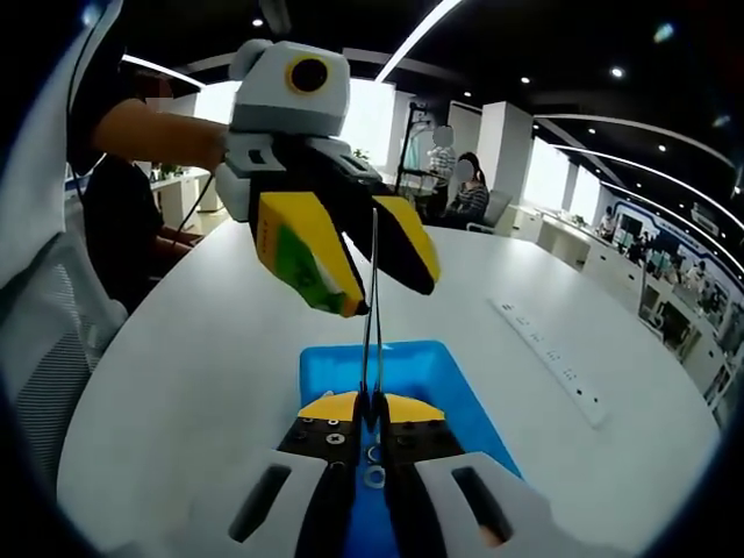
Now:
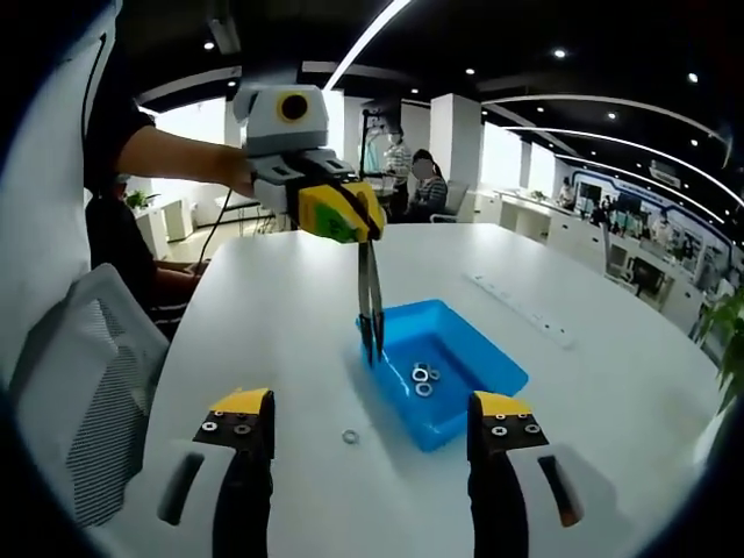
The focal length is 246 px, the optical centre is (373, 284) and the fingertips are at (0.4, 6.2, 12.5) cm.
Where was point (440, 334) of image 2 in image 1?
[429, 389]
